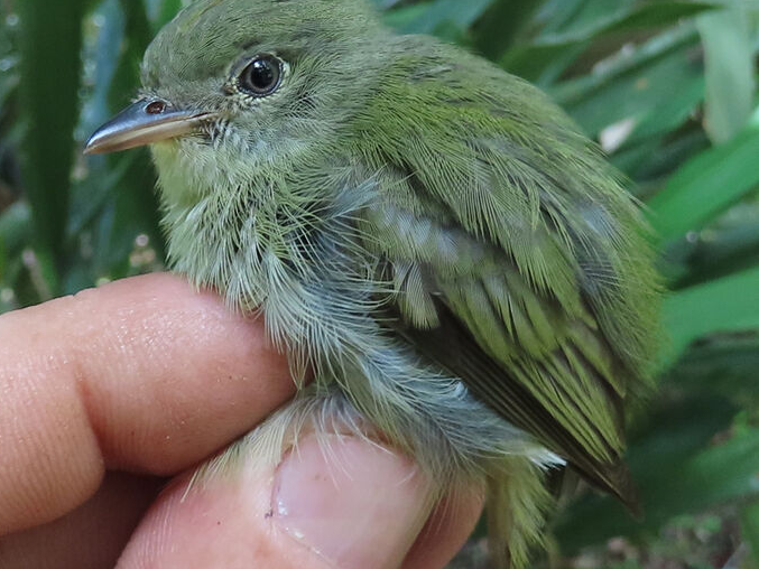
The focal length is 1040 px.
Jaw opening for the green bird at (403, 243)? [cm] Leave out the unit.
4.0
